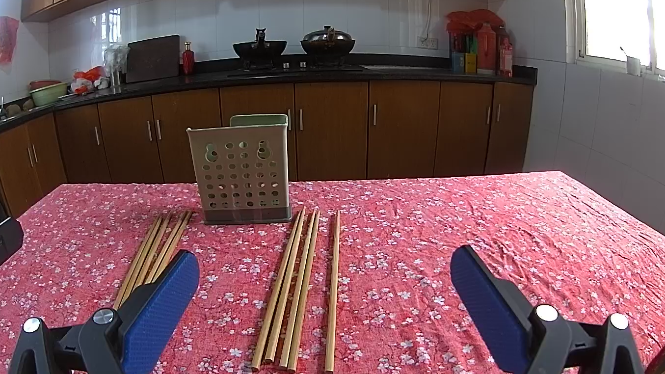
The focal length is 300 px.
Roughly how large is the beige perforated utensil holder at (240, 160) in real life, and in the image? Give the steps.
Actual size ≈ 15.6 cm
Edge pixels: (236, 116), (240, 223)
Size in the image = √((240 − 236)² + (223 − 116)²) = 107 px
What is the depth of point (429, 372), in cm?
19.4
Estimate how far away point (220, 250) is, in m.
0.359
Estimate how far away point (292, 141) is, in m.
1.568
